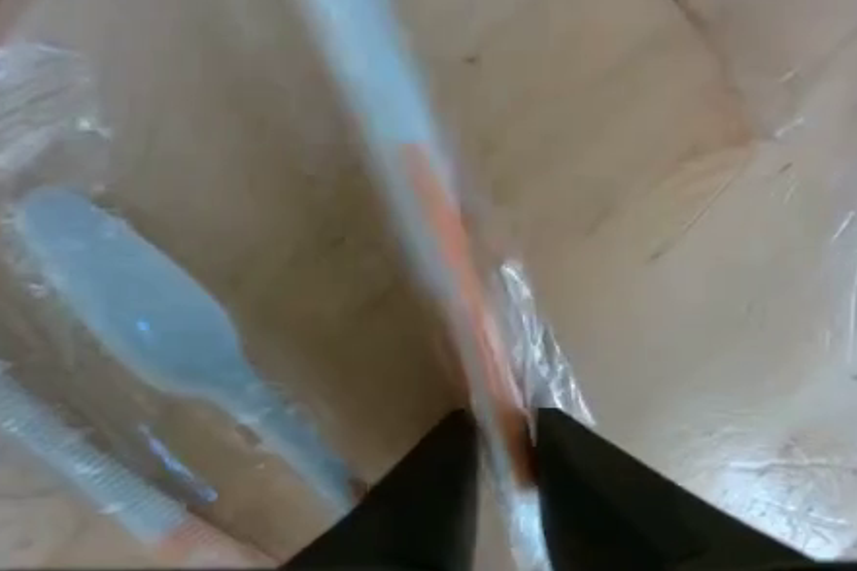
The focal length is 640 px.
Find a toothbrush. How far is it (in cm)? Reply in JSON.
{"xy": [156, 319], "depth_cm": 8.2}
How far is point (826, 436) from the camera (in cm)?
11.6
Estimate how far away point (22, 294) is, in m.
0.078
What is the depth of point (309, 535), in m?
0.098
